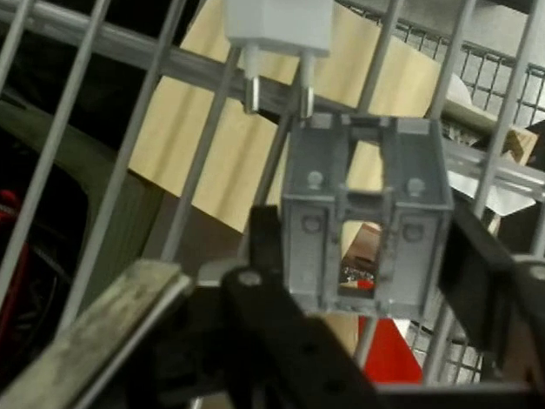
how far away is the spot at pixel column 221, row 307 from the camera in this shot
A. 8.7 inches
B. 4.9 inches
B
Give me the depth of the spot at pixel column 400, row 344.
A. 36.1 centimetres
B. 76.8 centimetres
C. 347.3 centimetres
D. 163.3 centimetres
A
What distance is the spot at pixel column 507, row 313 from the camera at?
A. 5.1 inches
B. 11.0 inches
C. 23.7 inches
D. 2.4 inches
A
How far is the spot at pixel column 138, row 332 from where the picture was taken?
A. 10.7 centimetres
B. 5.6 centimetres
A
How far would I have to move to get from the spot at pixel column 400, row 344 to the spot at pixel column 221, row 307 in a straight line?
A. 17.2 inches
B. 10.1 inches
B
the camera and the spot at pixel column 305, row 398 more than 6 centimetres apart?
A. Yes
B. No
A
